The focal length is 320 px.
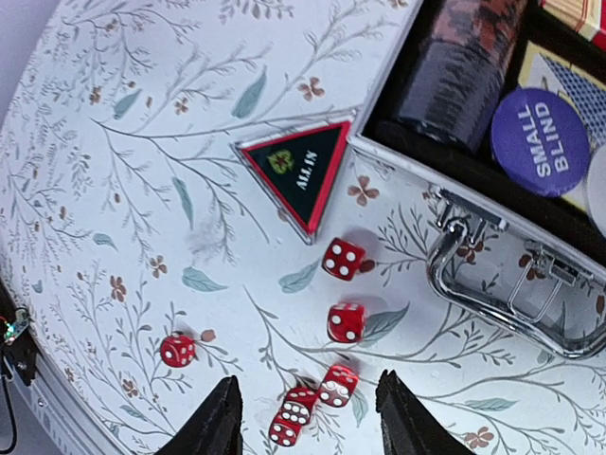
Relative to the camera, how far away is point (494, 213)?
0.106 metres

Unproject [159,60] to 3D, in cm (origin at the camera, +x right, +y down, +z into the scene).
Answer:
(-10.6, -12.1, 19.9)

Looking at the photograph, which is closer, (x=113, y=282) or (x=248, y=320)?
(x=248, y=320)

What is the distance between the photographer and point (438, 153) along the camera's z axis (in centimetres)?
11.1

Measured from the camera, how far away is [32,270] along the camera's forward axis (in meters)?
0.244

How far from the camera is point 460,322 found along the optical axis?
0.448 feet

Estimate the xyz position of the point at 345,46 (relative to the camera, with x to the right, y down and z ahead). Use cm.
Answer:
(2.2, -9.8, 15.8)

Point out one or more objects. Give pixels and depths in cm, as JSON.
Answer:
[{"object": "metal handle", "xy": [492, 303], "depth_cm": 12.4}]

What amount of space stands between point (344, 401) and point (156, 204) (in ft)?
0.518

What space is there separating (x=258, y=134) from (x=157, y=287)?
0.374 ft

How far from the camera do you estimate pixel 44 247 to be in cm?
23.5

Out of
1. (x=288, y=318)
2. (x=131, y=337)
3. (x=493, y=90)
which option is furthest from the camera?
(x=131, y=337)

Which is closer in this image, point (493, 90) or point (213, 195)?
point (493, 90)

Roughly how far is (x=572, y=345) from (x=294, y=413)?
142mm

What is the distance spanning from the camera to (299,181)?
0.159 meters

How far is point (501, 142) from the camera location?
10.8 cm

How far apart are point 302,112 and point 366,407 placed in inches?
6.22

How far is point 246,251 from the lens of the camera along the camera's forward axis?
0.170m
